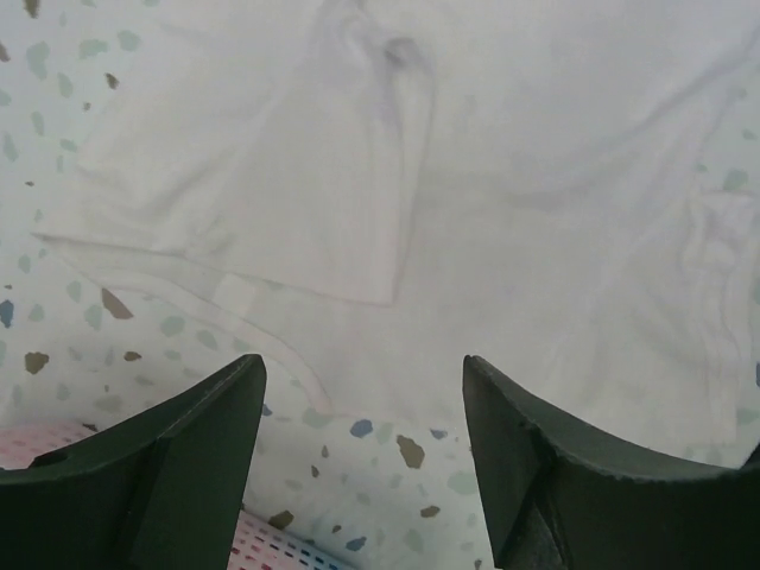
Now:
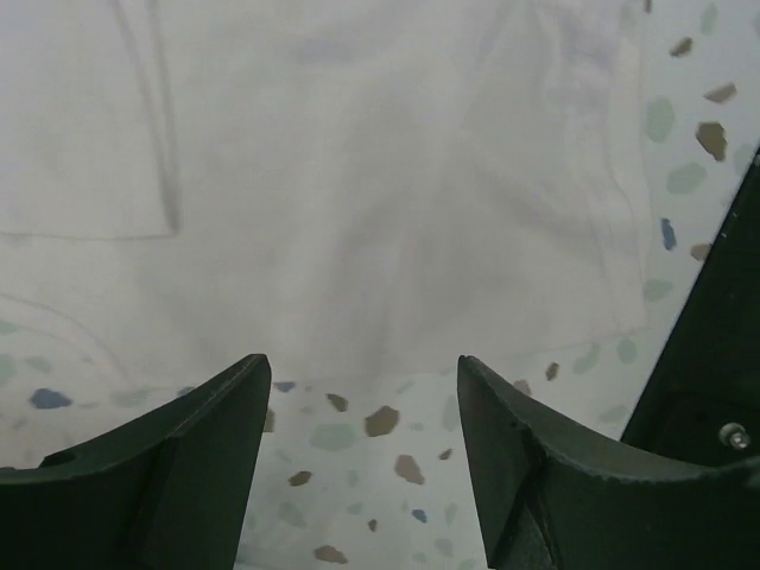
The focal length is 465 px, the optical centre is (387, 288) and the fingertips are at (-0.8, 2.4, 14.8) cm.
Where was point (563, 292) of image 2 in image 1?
[673, 403]
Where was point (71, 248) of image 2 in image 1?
[313, 301]
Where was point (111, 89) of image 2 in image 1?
[378, 199]
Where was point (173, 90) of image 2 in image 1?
[421, 208]
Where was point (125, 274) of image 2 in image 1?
[347, 327]
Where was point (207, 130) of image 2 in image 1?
[437, 238]
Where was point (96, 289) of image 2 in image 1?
[322, 333]
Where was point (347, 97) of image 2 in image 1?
[546, 236]
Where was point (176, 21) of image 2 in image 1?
[437, 165]
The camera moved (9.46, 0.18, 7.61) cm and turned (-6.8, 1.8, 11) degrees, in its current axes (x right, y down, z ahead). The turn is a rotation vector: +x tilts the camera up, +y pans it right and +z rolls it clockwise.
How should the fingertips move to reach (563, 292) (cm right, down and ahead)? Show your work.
Same point in image 1: (673, 403)
Lens distortion: small
Without the rotation = (673, 403) rotated by (6.8, -1.8, -11) degrees = (660, 292)
Parallax in x = 660 - 563 = 97 px
Pixels from centre = 660 - 387 = 273 px
Depth = (focal length · move right - pixels from centre · move ahead) / parallax = (465 · 9.46 - 273 · 7.61) / 97 = (4398.9 - 2077.53) / 97 = 2321.37 / 97 = 23.9 cm
Right of the camera = (x - centre x) · depth / focal length = (563 - 387) · 23.9 / 465 = 9.0 cm
Down from the camera = (y - centre y) · depth / focal length = (292 - 288) · 23.9 / 465 = 0.2 cm
From the fingertips = (right, down, depth) - fingertips = (9.0, 0.2, 23.9) - (-0.8, 2.4, 14.8) = (9.8, -2.2, 9.1) cm
Between the fingers? no
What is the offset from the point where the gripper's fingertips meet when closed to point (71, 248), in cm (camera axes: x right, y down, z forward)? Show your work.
Same point in image 1: (313, 301)
Lens distortion: small
Without the rotation = (313, 301) rotated by (6.8, -1.8, -11) degrees = (296, 261)
Parallax in x = 296 - 71 = 225 px
Pixels from centre = 296 - 387 = -91 px
Depth = (focal length · move right - pixels from centre · move ahead) / parallax = (465 · 9.46 - (-91) · 7.61) / 225 = (4398.9 - (-692.51)) / 225 = 5091.41 / 225 = 22.6 cm
Right of the camera ≈ -15.6 cm
Down from the camera ≈ -2.0 cm
From the fingertips = (right, down, depth) - fingertips = (-15.6, -2.0, 22.6) - (-0.8, 2.4, 14.8) = (-14.8, -4.4, 7.8) cm
Between the fingers? no
